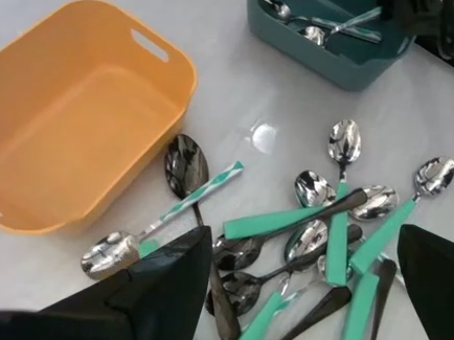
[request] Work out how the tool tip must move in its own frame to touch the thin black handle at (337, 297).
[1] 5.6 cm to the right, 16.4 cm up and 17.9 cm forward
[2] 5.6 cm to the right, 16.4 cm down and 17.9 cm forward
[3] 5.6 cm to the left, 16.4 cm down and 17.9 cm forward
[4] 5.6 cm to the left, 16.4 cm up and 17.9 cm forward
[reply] [2]
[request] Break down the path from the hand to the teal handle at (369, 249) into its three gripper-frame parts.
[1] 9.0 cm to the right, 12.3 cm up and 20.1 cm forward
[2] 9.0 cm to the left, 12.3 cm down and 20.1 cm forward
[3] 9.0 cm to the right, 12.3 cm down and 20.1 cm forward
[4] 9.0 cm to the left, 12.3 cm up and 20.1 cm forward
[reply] [3]
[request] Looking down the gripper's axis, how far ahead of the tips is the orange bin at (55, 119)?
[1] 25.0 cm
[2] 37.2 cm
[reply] [1]
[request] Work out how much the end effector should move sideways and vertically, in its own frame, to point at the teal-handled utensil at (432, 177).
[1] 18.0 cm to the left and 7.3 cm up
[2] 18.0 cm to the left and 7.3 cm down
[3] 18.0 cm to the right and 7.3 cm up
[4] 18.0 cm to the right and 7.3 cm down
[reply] [4]
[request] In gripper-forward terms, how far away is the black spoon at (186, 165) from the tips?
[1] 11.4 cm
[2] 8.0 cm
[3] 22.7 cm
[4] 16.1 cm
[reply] [3]
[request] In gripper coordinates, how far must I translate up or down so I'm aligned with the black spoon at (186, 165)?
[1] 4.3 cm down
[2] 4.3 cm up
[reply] [1]
